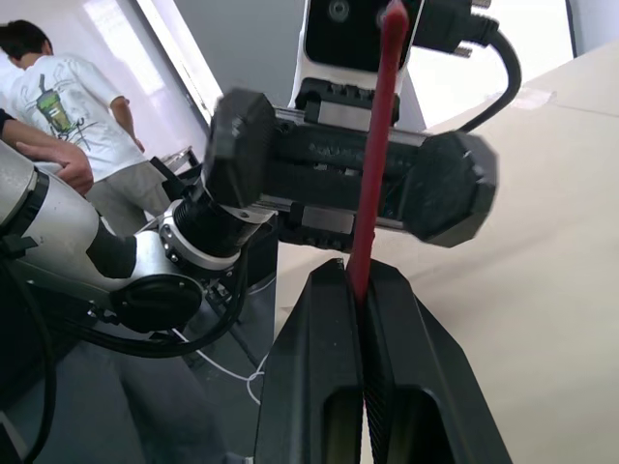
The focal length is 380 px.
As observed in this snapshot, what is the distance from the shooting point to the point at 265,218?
0.273 m

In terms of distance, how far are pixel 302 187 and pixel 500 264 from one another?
0.675ft

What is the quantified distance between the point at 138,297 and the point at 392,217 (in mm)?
207

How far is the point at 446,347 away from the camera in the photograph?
66 mm

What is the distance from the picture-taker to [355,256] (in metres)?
0.078

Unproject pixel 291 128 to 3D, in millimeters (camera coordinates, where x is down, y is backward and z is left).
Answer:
(-36, -132, 7)

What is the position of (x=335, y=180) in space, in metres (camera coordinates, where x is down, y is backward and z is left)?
(-0.018, -0.133, -0.008)

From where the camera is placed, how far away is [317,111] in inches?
5.30

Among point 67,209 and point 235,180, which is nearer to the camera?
point 235,180

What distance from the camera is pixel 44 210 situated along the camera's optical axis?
0.224m

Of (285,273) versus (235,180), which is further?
(285,273)

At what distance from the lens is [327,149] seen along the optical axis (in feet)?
0.430

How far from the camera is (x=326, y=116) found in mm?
134

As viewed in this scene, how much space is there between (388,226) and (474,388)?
0.087m

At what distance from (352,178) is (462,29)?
71 mm

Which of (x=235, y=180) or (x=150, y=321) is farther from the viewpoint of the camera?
(x=150, y=321)

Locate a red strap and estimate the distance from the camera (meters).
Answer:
(375, 164), 0.075 meters

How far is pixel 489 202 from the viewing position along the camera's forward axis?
0.082 m
